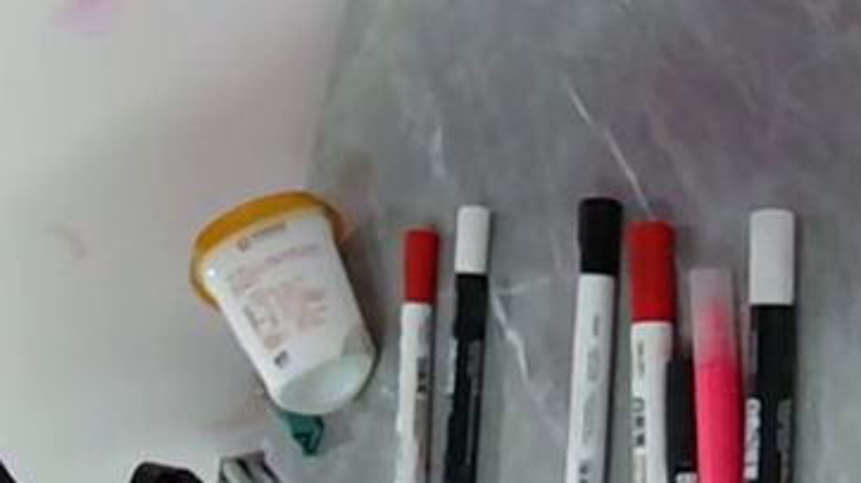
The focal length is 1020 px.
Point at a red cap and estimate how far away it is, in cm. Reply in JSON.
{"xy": [652, 241], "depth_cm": 37.8}
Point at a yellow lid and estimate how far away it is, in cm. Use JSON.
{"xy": [269, 205], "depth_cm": 57.1}
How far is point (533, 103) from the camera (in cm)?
47.4
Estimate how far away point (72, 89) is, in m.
0.632
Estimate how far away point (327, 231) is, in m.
0.585
